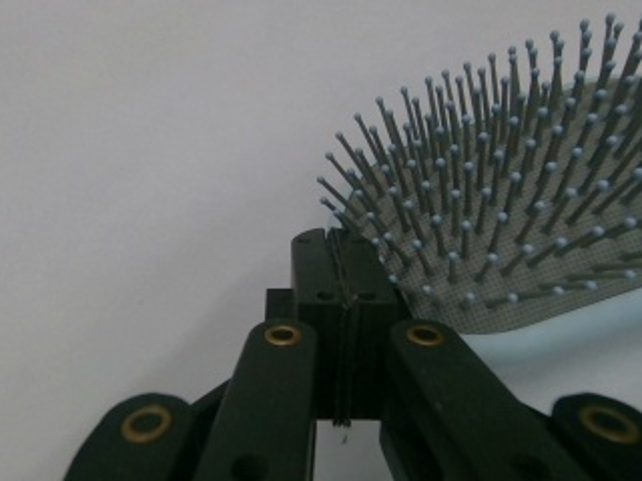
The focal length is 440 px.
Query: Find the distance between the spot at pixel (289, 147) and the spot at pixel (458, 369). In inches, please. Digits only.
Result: 4.5
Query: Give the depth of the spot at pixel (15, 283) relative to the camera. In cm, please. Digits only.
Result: 14.5
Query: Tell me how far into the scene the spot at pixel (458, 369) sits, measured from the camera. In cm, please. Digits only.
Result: 6.5
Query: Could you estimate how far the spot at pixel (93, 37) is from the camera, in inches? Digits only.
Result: 8.8
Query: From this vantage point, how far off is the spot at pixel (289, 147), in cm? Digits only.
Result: 16.1
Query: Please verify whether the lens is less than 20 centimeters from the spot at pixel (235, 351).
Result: Yes.
